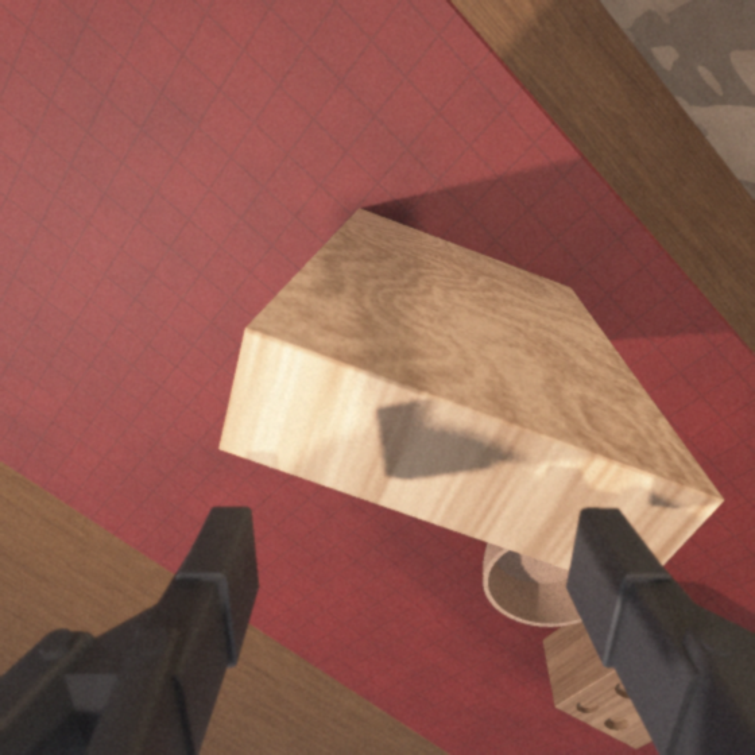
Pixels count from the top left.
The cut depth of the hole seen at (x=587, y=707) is 0.004 m.
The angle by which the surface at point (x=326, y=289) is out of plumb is 0°.
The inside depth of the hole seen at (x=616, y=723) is 0.007 m.
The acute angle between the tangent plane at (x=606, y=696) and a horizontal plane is 1°.
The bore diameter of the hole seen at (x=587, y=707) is 0.018 m.
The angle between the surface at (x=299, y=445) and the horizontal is 0°.
